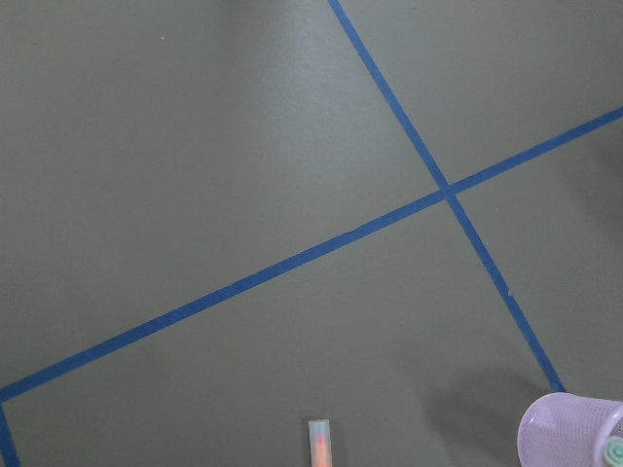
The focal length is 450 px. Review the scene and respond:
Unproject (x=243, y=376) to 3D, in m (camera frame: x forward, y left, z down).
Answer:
(0.354, 0.053, 0.110)

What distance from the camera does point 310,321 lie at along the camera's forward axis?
37.0 centimetres

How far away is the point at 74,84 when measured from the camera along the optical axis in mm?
406

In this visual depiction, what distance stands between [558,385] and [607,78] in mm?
313

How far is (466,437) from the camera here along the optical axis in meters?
0.357

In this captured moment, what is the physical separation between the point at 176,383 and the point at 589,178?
0.411m

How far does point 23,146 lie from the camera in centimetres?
38.7

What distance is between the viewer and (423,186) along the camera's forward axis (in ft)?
1.343

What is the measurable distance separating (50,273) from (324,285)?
221 mm

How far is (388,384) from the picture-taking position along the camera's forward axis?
0.362 m

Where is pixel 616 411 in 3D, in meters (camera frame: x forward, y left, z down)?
(0.281, -0.191, 0.110)

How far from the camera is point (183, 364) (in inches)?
13.90

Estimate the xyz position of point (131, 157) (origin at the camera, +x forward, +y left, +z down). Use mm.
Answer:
(393, 156, -68)

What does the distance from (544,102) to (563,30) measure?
9.3 centimetres

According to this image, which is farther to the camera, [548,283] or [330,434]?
[548,283]

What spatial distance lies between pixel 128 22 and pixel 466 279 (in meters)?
0.391

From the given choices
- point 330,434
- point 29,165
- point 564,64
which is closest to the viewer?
point 330,434

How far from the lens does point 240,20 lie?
1.435 feet

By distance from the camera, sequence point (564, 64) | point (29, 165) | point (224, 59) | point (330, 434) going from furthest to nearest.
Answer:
point (564, 64), point (224, 59), point (29, 165), point (330, 434)

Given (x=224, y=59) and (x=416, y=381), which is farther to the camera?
(x=224, y=59)

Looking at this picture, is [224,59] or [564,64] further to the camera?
[564,64]

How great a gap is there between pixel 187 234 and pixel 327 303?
0.130 metres

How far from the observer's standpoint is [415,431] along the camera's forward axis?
354 mm
